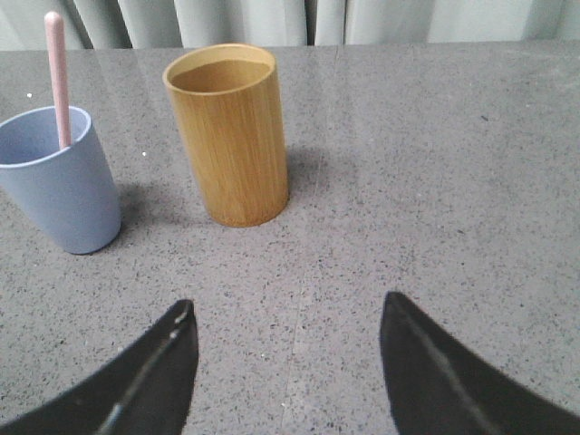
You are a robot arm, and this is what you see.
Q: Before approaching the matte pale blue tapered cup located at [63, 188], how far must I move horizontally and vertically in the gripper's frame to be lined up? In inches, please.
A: 6.4 inches to the left / 1.1 inches down
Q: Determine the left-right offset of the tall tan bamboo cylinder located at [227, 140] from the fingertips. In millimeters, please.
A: 48 millimeters to the left
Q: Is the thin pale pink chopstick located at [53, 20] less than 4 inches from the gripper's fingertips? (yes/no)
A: no
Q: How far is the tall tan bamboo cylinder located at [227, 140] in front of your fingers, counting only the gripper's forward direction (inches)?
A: about 8.5 inches
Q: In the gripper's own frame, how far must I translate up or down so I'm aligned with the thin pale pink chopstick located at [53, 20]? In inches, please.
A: 3.1 inches up
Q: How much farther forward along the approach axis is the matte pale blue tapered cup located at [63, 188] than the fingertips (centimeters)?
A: about 20.3 centimeters
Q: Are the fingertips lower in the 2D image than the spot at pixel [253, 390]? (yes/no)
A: no
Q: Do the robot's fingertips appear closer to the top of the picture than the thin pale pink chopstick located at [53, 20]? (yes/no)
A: no
